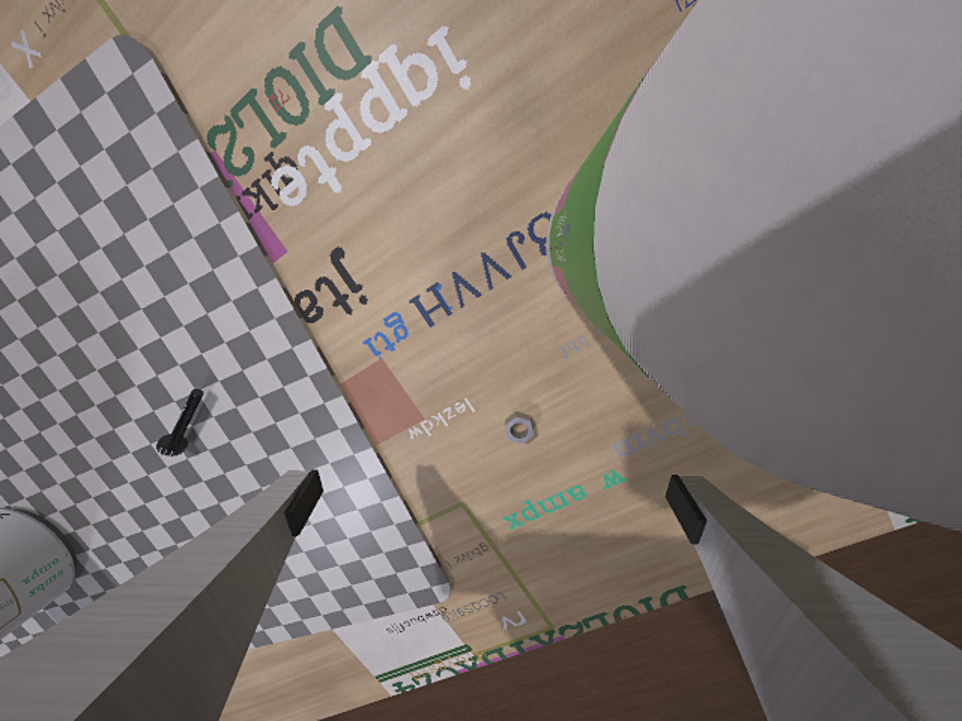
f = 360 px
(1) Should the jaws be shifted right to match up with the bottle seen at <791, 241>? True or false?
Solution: true
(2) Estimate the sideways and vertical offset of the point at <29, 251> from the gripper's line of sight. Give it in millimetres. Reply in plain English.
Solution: 171 millimeters left and 47 millimeters up should do it.
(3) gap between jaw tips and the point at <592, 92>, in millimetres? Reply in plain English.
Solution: I'd put it at 112 millimeters.
